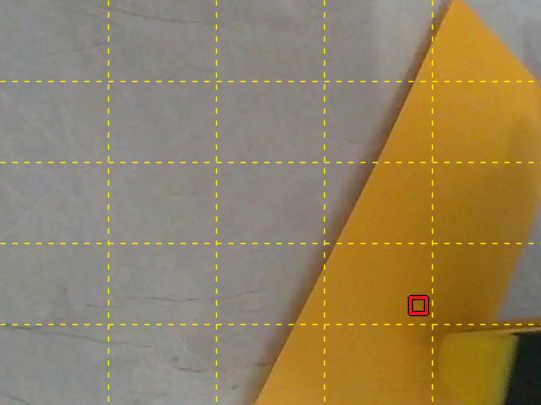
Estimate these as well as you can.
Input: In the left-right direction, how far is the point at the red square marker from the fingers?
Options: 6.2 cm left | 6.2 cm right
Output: 6.2 cm right
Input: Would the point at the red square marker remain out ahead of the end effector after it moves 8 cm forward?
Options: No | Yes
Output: Yes
